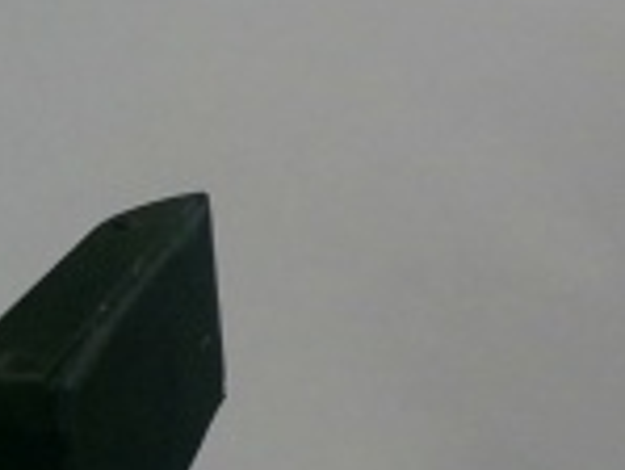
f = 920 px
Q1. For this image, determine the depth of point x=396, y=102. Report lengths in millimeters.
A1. Somewhere near 244mm.

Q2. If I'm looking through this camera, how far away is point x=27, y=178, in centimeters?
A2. About 27.2cm from the camera.

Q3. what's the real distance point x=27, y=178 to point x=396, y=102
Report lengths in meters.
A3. It's about 0.107m.

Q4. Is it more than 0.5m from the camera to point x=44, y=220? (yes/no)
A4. no

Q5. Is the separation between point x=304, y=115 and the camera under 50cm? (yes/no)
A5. yes

